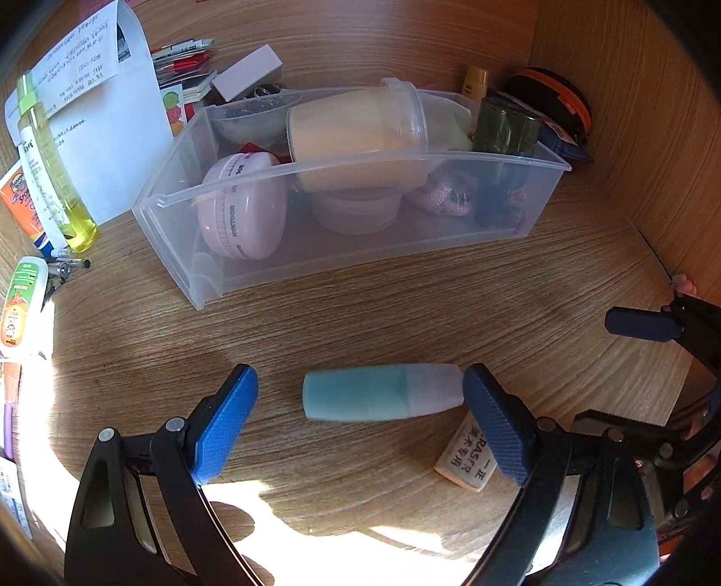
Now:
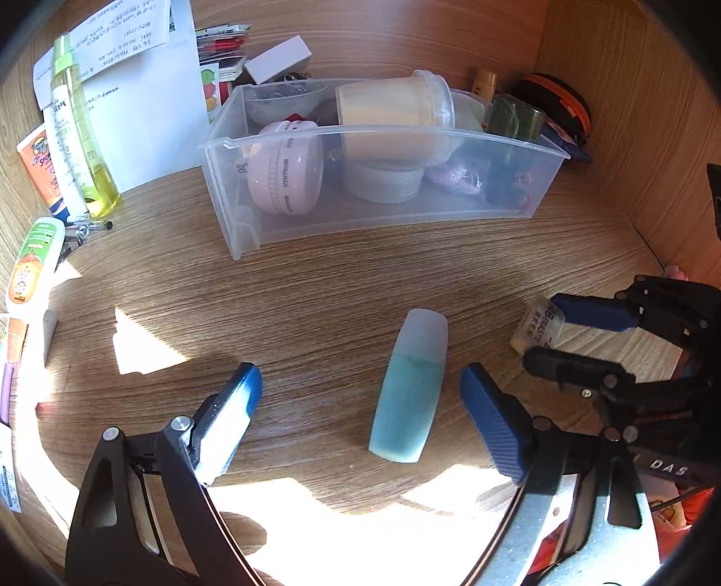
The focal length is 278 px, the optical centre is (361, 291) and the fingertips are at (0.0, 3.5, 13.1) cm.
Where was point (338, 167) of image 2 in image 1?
[304, 197]
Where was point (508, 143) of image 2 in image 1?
[496, 160]
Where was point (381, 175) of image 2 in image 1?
[351, 205]
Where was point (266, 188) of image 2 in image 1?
[218, 237]
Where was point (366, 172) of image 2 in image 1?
[333, 203]
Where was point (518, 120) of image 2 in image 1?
[510, 128]
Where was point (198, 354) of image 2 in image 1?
[166, 413]
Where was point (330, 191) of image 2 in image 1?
[298, 224]
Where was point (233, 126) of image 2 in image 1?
[193, 158]
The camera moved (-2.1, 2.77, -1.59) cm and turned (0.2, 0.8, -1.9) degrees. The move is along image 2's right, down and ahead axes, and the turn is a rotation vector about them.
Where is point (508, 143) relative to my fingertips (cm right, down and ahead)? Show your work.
Match in image 1: (496, 160)
Lens distortion: too large to triangulate
Estimated depth ≈ 14.0 cm
Right of the camera ≈ 9.4 cm
Down from the camera ≈ -9.5 cm
Offset = (right, down, depth) - fingertips = (9.4, -9.5, 14.0) - (0.0, 3.5, 13.1) = (9.4, -13.0, 0.9) cm
Between the fingers? no
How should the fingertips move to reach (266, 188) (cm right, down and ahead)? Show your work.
Match in image 1: (218, 237)
Lens distortion: too large to triangulate
Estimated depth ≈ 13.2 cm
Right of the camera ≈ -4.9 cm
Down from the camera ≈ -5.4 cm
Offset = (right, down, depth) - fingertips = (-4.9, -5.4, 13.2) - (0.0, 3.5, 13.1) = (-4.9, -8.9, 0.1) cm
Between the fingers? no
